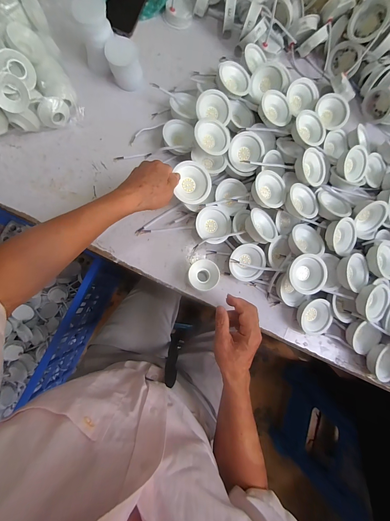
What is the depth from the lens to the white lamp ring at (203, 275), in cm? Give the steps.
Edges: (187, 275), (220, 275)
Actual size across the line of sight ≈ 6.3 cm
Apparent size = 220 - 187 = 33 px
Focal length ≈ 240 px
Depth = focal length · actual size / apparent size = 240 · 6.3 / 33 = 45.8 cm
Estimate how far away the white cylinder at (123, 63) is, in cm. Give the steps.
Edges: (114, 34), (135, 90)
Actual size across the line of sight ≈ 12.2 cm
Apparent size = √((135 - 114)² + (90 - 34)²) = 60 px
Depth = focal length · actual size / apparent size = 240 · 12.2 / 60 = 48.8 cm
